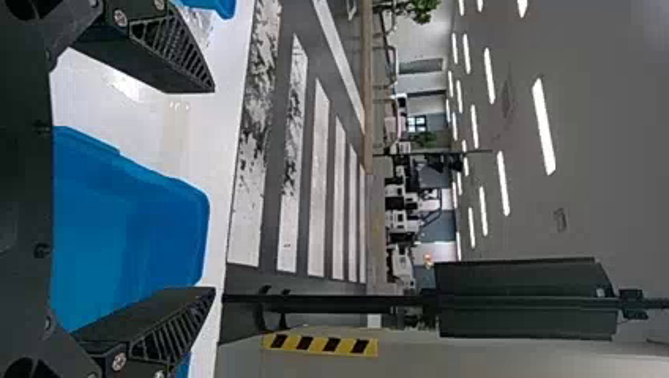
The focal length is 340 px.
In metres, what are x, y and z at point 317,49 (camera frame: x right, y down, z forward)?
(-0.261, -1.687, 4.162)

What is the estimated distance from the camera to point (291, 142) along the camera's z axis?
3118 millimetres

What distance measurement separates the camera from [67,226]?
0.362 meters

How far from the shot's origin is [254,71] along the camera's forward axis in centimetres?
248.4

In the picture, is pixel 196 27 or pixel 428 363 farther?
pixel 428 363

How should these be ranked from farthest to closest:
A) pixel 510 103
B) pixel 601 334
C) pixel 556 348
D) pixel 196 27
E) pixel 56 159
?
pixel 510 103, pixel 556 348, pixel 601 334, pixel 196 27, pixel 56 159

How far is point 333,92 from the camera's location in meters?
4.824

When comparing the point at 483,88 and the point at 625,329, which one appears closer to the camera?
the point at 625,329

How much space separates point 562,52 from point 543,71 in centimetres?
47.4

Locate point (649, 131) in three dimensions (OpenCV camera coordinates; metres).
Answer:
(2.310, -0.420, 2.531)

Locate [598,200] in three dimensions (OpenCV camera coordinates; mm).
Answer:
(2411, 123, 3153)

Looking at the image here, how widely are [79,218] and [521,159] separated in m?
5.506

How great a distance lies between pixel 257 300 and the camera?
1.705 metres

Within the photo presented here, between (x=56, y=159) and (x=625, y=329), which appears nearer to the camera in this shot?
(x=56, y=159)

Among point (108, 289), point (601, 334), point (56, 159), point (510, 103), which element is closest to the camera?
point (56, 159)

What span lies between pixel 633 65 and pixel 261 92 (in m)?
2.935

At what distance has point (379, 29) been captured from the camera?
7901 millimetres

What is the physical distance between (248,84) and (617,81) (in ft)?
10.004

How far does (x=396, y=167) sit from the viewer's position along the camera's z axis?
24.846 feet

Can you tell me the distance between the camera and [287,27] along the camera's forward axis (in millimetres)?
3187

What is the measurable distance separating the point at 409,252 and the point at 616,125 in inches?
191.67

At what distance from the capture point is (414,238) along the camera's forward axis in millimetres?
7292

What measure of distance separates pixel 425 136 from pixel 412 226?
1994 mm
